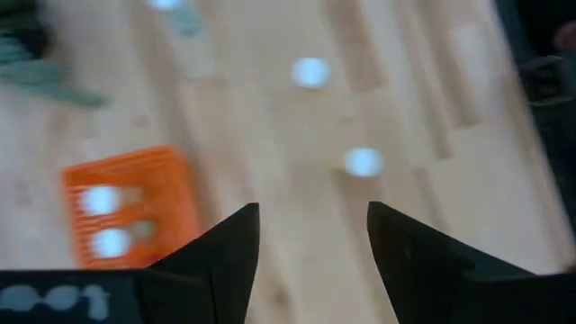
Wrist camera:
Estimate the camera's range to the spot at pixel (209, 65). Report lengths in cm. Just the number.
32.9

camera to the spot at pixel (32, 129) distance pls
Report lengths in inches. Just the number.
12.9

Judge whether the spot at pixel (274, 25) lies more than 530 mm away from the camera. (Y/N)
N

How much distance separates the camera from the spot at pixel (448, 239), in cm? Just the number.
7.3

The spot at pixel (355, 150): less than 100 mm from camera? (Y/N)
N

